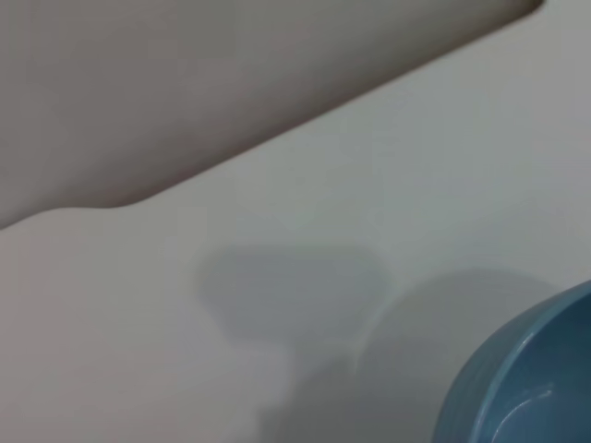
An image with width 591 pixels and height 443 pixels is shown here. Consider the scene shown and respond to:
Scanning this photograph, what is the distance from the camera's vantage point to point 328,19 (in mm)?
355

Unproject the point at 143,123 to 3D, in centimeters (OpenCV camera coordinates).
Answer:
(-8.9, -6.2, 34.6)

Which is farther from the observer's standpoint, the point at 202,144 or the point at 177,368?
the point at 202,144

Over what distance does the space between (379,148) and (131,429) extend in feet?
0.727

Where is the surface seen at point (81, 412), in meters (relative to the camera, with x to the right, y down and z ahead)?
(-0.108, 0.098, 0.296)

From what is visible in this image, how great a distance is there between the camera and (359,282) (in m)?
0.322

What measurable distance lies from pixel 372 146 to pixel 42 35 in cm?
20.1

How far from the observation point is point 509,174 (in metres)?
0.346

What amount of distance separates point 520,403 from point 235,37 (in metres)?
0.241

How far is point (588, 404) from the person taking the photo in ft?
0.771

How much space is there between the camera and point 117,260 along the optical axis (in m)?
0.341

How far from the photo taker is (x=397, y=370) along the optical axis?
11.65 inches

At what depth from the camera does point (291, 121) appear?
42.1cm

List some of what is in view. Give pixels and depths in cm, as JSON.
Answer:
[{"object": "bowl", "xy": [522, 389], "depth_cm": 23.1}, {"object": "pale table", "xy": [278, 278], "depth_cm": 32.7}]

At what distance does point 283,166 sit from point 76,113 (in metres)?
0.127

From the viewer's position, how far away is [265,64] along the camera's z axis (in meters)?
0.358

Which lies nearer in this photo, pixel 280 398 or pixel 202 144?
pixel 280 398
